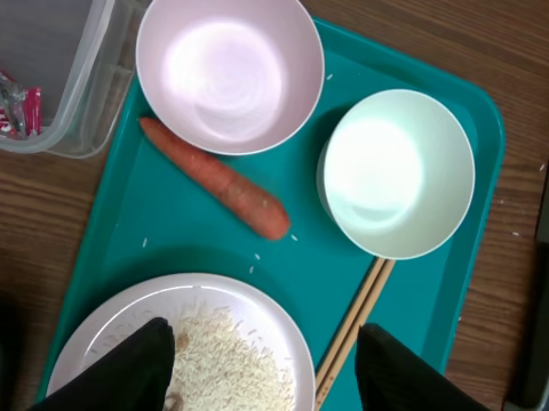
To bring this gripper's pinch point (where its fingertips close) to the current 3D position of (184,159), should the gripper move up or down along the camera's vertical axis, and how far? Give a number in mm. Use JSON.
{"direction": "up", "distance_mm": 66}

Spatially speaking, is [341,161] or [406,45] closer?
[341,161]

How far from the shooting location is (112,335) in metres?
0.255

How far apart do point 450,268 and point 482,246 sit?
4.3cm

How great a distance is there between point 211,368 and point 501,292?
0.891ft

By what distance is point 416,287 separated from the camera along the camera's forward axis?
32.1 centimetres

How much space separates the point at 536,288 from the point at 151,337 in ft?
1.296

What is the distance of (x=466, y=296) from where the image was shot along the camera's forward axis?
338mm

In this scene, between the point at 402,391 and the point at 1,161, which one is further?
the point at 1,161

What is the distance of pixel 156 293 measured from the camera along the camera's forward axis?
0.260 metres

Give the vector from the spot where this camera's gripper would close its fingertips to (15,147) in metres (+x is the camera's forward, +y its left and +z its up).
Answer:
(0.060, 0.108, 0.059)

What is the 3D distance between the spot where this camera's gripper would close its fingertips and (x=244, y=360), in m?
0.199

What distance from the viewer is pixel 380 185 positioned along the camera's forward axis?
0.301m

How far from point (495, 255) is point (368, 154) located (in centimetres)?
16.3

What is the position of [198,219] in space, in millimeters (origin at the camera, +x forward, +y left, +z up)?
(276, 57, -11)

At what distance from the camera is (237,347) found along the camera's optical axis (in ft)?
0.902

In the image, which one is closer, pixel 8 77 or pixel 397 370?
pixel 397 370

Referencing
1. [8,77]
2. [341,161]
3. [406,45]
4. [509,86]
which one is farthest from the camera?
[509,86]

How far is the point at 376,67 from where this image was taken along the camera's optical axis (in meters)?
0.303

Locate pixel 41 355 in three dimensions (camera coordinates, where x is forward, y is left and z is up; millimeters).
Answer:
(255, 164, -106)

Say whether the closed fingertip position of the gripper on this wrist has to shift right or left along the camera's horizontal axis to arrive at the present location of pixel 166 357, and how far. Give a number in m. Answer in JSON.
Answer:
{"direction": "left", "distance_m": 0.024}

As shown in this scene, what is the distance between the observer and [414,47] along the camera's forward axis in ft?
1.045

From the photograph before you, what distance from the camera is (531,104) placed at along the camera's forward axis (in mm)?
349

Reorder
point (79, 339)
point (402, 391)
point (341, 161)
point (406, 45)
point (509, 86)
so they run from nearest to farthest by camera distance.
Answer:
point (402, 391), point (79, 339), point (341, 161), point (406, 45), point (509, 86)

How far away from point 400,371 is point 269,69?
0.822ft

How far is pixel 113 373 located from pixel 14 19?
28.0 cm

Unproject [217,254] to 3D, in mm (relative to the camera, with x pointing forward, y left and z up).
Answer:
(280, 43, -37)
